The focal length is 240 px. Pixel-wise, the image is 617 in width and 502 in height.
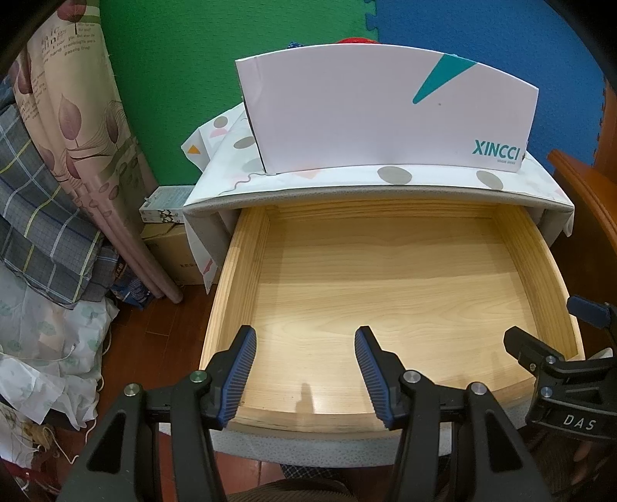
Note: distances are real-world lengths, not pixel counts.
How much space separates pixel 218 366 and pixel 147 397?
32mm

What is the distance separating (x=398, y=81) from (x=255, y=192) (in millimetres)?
155

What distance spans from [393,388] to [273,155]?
0.198 metres

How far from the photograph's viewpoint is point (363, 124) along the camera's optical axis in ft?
0.550

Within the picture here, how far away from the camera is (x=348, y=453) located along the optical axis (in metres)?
0.098

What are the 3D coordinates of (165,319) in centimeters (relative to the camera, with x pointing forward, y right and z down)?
(66.8, -45.5, 17.7)

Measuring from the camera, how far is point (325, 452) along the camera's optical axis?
0.101 m

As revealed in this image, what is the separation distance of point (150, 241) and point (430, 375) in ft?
2.226

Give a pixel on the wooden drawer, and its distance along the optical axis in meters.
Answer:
[231,294], 0.228 meters

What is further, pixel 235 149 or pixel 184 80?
pixel 184 80

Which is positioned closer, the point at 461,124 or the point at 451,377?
the point at 461,124

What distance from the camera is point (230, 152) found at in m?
0.260

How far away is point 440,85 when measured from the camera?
12.6 centimetres

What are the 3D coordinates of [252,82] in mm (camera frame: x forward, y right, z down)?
(139, -40, -141)

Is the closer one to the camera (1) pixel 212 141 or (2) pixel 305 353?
(2) pixel 305 353

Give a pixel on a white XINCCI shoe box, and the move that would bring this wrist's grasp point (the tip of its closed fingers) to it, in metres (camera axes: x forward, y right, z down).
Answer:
(386, 112), offset (0.026, 0.067, -0.160)

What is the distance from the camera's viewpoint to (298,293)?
11.53 inches

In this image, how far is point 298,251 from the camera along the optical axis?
1.089 ft

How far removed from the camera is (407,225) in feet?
1.086
